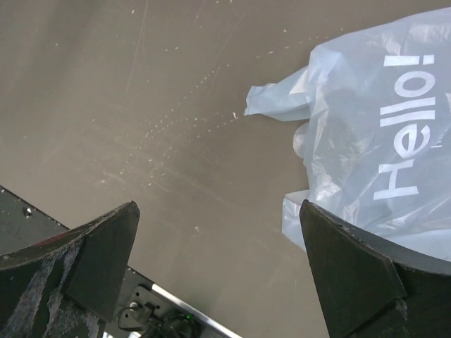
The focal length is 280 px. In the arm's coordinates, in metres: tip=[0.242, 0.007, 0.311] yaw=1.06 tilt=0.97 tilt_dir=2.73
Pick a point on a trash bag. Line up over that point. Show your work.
Trash bag: at (375, 87)
Going straight down, the gripper lands at: (245, 200)
Offset right in the picture ~ 0.174 m
Offset up in the picture ~ 0.150 m
Picture right, in the arm's axes = (cos(yaw), sin(yaw)) = (cos(1.06), sin(1.06)) = (0.489, 0.872)
Picture up, in the arm's axes = (-sin(yaw), cos(yaw)) = (-0.872, 0.489)
Move = offset right * picture right + offset up * picture up = 0.174 * (0.489, 0.872) + 0.150 * (-0.872, 0.489) = (-0.046, 0.225) m
Target = tip + move = (0.242, 0.007) + (-0.046, 0.225) = (0.196, 0.232) m
Length of the move = sqrt((-0.046)**2 + 0.225**2) = 0.230 m
Lined up to begin with (within 0.02 m)? 0.230 >= 0.02, so no
